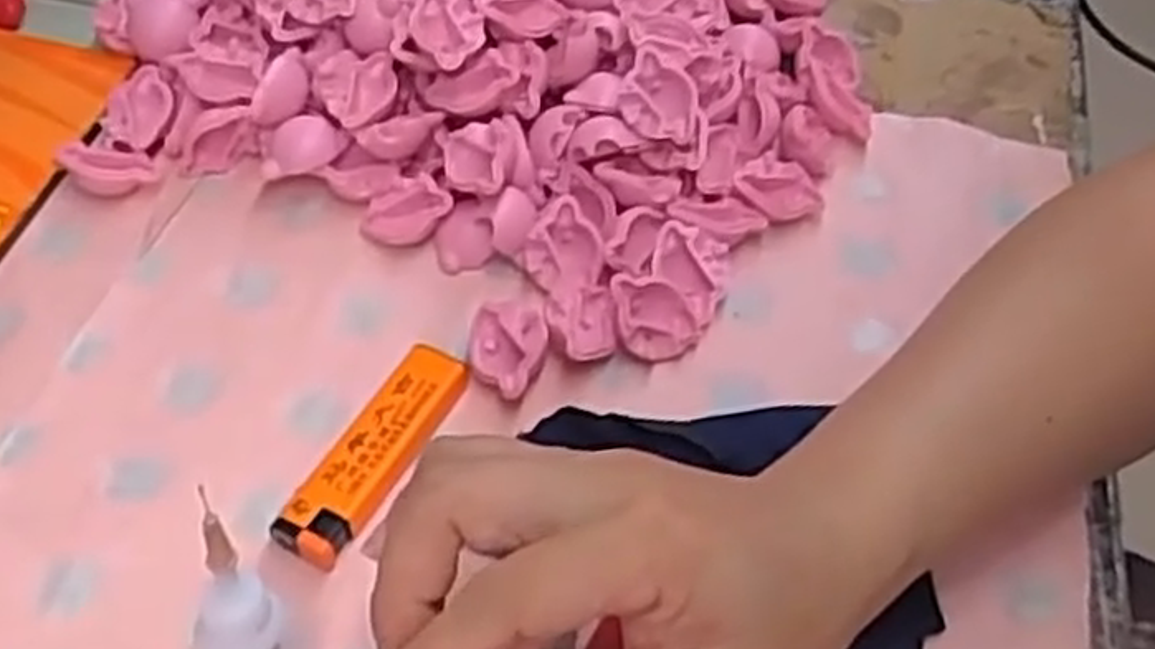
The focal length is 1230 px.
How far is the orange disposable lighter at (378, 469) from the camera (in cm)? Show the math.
Edge pixels: (451, 356), (293, 553)
Real size ≈ 8.2 cm
Apparent size = √((451 - 293)² + (553 - 356)²) = 253 px
Distance from the camera = focal length × real size / apparent size = 1230 × 8.2 / 253 = 39.9 cm
